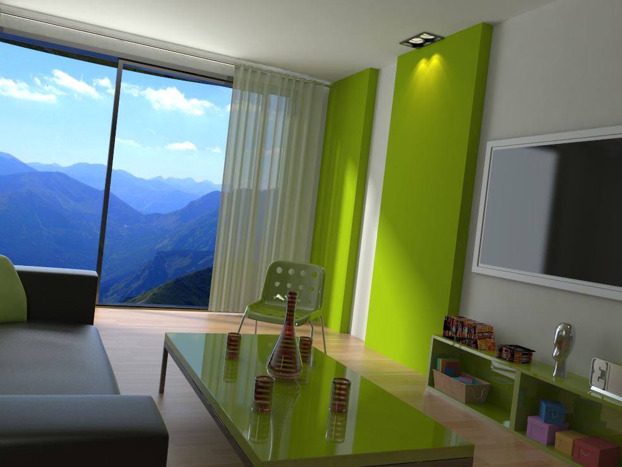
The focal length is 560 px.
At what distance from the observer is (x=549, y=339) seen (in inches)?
132

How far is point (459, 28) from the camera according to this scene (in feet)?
13.8

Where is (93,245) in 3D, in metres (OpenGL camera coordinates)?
(-4.37, -0.24, -11.19)

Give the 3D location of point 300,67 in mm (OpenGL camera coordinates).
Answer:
(-107, 1714, -5757)

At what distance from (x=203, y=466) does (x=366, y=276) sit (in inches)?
127

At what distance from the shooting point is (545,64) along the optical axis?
3585 millimetres

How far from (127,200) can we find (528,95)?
928 cm

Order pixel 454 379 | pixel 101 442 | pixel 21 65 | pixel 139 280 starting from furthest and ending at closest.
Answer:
pixel 139 280 > pixel 21 65 > pixel 454 379 > pixel 101 442

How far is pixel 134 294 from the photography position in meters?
11.5

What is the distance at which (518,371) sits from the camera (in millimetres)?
3181

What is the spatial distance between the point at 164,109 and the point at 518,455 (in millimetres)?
10265

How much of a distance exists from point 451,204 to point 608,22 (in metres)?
1.52

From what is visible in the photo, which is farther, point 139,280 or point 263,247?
point 139,280

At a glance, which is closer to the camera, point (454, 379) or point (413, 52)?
point (454, 379)

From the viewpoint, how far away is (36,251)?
35.2 ft

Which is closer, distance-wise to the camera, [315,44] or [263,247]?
[315,44]

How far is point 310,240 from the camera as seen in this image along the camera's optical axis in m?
6.32

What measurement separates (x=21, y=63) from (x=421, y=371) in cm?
966

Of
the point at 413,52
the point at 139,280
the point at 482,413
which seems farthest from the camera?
the point at 139,280

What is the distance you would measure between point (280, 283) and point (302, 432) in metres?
2.27

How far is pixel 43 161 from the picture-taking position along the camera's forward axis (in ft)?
35.0

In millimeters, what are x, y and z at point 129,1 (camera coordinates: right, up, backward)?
(-1439, 1834, -4401)

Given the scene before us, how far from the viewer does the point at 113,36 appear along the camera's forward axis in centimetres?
520
